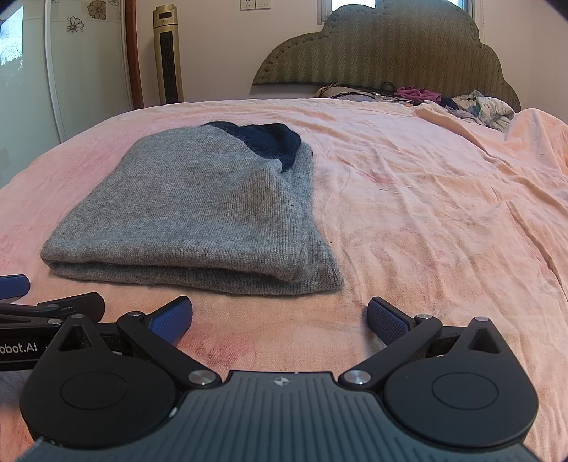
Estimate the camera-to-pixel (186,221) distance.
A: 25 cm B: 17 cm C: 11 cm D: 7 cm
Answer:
B
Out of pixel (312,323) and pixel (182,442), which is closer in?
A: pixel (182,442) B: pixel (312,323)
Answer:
A
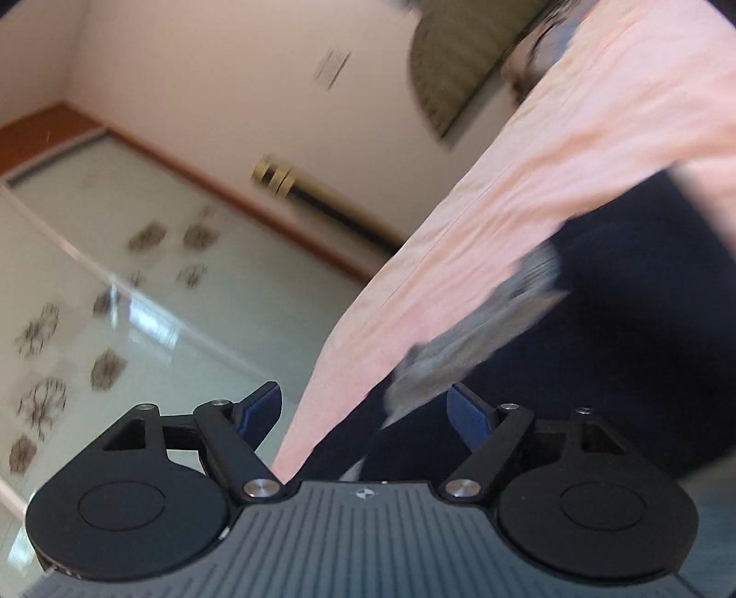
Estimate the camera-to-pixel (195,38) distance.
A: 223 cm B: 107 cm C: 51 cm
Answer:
B
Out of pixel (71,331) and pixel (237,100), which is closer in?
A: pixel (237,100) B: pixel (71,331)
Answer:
B
